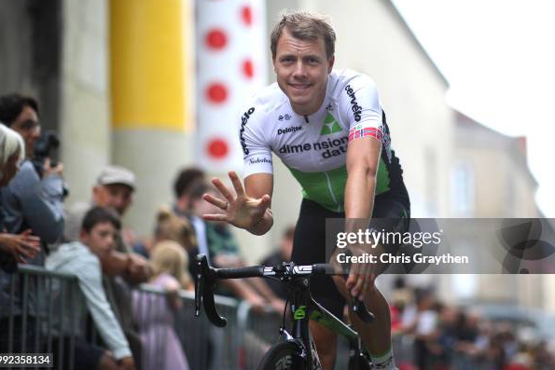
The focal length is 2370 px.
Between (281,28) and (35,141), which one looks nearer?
(281,28)

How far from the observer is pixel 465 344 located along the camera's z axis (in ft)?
116

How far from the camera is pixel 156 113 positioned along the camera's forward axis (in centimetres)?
2861

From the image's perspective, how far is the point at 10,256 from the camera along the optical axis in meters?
12.1

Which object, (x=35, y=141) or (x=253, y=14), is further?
(x=253, y=14)

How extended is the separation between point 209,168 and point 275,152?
59.4ft

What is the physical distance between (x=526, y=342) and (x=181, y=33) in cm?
2315

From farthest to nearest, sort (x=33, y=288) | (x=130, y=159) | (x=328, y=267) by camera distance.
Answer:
(x=130, y=159), (x=33, y=288), (x=328, y=267)

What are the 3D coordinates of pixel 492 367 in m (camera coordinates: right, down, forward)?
(3.50, 2.97, 38.54)

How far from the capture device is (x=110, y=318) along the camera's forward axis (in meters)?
14.1

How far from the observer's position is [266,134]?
1087cm

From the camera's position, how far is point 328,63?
10539mm

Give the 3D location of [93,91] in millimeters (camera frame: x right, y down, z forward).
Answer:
(-1888, -958, 24371)

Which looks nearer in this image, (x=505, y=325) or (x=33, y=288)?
(x=33, y=288)

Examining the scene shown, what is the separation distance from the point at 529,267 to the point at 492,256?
212 mm

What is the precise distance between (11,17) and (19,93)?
9.83 metres

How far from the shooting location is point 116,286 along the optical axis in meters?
15.1

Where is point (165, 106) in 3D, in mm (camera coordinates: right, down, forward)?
(-1358, -950, 28778)

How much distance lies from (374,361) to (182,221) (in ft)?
23.9

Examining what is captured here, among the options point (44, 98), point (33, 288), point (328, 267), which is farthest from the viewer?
point (44, 98)

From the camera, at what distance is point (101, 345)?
14648 millimetres

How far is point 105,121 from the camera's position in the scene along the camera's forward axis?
24.8m

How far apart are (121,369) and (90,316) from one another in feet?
2.74
